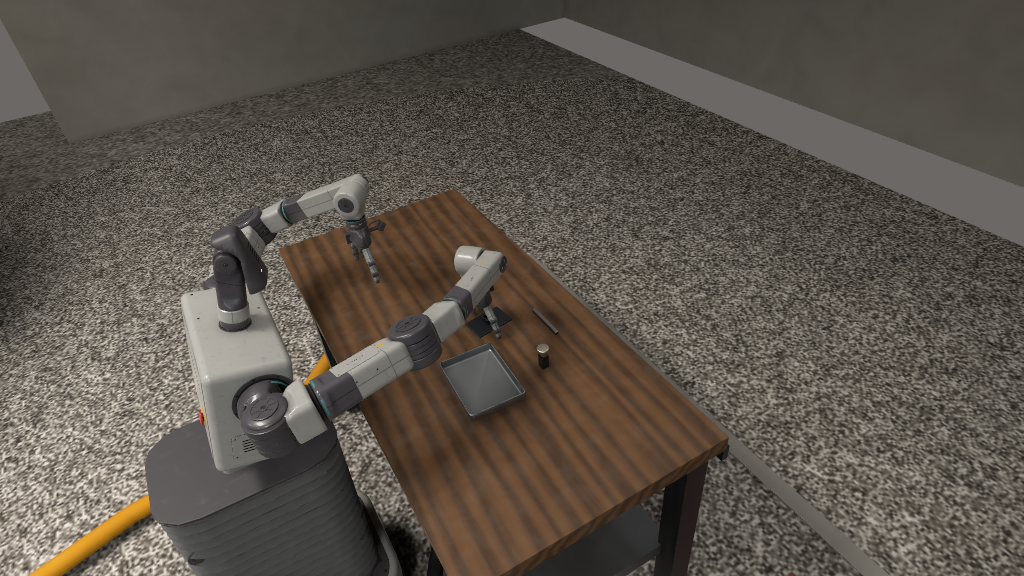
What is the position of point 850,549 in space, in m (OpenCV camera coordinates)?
(1.141, 0.882, 2.127)

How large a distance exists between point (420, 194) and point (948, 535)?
3.330 m

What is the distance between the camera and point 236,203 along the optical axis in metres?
4.362

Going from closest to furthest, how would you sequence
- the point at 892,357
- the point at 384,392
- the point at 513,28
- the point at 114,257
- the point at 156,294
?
the point at 384,392
the point at 892,357
the point at 156,294
the point at 114,257
the point at 513,28

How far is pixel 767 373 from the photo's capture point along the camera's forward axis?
109.56 inches

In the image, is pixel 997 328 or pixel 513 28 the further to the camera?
pixel 513 28

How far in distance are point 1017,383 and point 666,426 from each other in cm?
204.5

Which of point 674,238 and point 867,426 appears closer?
point 867,426

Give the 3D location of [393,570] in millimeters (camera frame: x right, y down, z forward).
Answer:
(-364, 868, 1939)

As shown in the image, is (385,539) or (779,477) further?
(779,477)

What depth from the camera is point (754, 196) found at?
392.8 centimetres

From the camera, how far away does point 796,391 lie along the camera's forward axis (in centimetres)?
269.1

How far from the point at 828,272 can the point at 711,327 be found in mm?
787

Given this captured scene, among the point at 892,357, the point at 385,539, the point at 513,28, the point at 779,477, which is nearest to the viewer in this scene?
the point at 385,539

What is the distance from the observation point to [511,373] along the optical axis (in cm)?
169.5

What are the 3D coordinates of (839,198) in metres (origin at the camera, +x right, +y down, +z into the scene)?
(1.992, -0.544, 3.837)

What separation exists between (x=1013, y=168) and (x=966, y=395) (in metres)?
2.006

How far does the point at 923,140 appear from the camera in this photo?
4191 mm

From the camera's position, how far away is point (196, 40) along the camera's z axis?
5.490 metres

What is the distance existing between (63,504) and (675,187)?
3588 mm

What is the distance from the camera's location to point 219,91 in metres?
5.789

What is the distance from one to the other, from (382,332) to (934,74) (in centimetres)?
398.0

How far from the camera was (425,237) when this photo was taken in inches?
90.31
